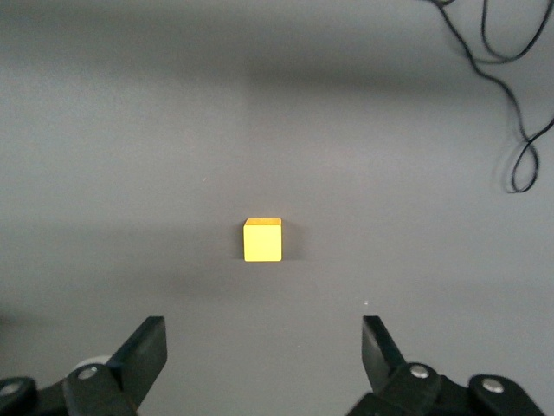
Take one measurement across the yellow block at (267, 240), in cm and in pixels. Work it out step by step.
Real size ≈ 4.9 cm
Opposite edges: (244, 240), (280, 240)
Apparent size = 280 - 244 = 36 px
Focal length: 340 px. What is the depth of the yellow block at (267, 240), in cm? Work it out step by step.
Depth = focal length × real size / apparent size = 340 × 4.9 / 36 = 46.3 cm
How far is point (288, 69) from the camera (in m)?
0.464
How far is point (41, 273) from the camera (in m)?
0.509
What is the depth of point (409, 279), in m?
0.512
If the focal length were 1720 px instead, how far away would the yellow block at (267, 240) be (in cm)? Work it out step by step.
Depth = focal length × real size / apparent size = 1720 × 4.9 / 36 = 234.1 cm
